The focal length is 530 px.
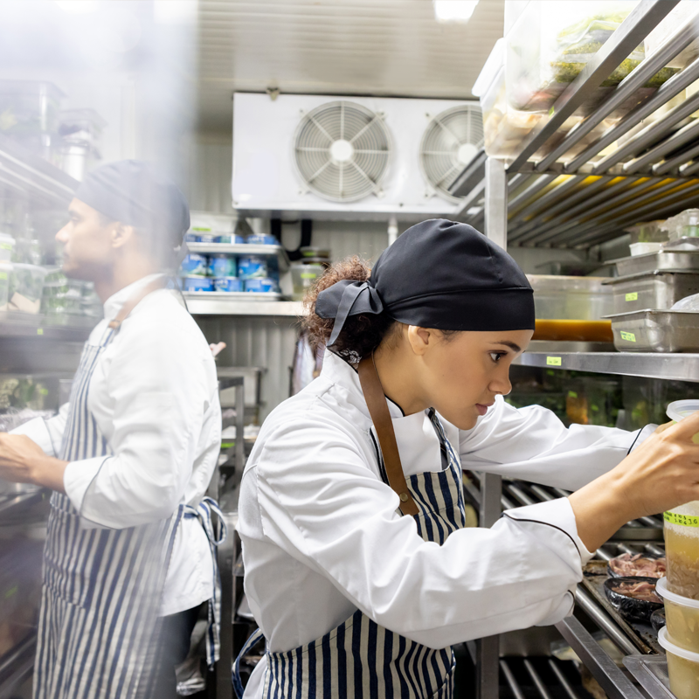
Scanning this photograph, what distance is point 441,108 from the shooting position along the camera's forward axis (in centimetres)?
273

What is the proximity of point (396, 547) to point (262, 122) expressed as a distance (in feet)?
8.24

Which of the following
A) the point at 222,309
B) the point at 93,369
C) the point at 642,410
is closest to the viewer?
the point at 93,369

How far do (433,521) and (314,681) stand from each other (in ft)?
1.16

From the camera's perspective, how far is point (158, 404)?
1.20 meters

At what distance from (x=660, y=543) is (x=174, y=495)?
1.34 meters

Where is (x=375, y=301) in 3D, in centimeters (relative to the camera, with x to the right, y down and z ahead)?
(5, -9, 95)

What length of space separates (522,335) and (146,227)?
82 centimetres

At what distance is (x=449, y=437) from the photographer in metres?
1.25

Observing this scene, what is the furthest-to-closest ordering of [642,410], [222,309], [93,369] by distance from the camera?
[222,309] > [642,410] > [93,369]

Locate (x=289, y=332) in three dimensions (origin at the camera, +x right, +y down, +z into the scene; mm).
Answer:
(-357, -102, 3174)

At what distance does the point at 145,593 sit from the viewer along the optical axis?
1279 millimetres

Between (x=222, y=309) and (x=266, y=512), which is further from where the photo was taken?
(x=222, y=309)

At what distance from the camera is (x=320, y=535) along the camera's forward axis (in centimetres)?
76

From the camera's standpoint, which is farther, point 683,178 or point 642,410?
point 642,410

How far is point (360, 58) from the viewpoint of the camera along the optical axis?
2516mm

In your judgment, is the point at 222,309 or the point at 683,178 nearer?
the point at 683,178

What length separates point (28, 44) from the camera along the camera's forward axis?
79 centimetres

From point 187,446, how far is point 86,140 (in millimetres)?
757

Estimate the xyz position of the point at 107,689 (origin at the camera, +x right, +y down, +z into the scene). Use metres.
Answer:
(-0.51, 0.71, 1.12)

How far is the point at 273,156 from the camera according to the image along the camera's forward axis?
8.86ft

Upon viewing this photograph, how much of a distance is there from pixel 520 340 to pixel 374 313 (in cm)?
26

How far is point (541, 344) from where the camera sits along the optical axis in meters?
1.41
